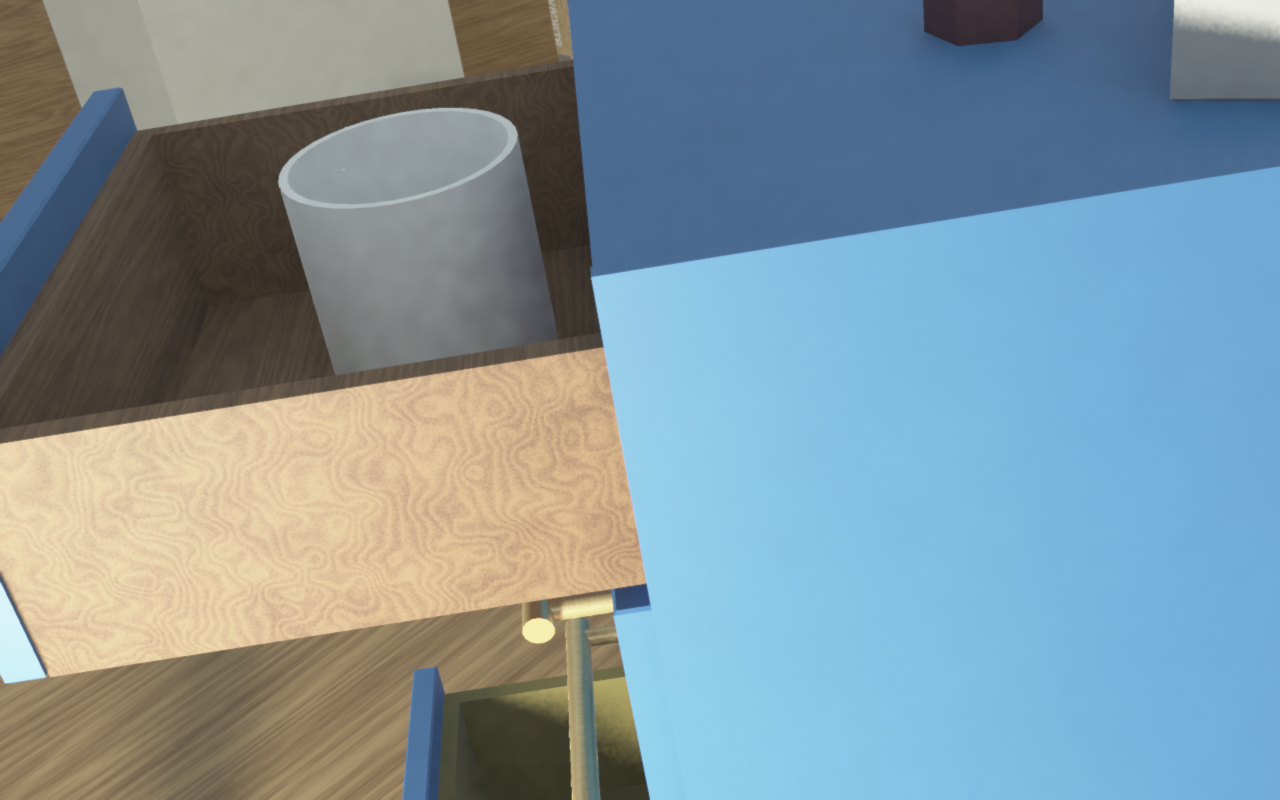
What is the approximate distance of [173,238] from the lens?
0.58 metres

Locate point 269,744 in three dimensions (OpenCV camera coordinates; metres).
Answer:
(-0.254, 0.236, 1.009)

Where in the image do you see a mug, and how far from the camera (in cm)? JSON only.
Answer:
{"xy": [421, 246], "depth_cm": 46.5}

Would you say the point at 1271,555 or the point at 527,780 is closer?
the point at 1271,555

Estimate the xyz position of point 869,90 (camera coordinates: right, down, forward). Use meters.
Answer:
(0.068, -0.092, 0.439)

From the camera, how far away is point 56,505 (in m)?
0.40

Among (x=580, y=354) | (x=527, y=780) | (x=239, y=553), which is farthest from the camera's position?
(x=527, y=780)

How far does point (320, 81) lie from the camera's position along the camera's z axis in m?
3.12

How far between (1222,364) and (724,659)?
6.28 inches

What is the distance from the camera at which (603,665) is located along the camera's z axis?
1028 millimetres

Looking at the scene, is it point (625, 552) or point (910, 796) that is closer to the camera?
point (625, 552)

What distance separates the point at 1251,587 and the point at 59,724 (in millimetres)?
884

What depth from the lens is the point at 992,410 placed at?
39.0 cm

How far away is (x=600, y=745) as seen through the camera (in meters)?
0.76

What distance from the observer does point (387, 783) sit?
3.158 feet

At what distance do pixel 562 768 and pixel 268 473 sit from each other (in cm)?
41.4

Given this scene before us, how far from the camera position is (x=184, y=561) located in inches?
16.14

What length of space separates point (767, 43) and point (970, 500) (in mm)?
173
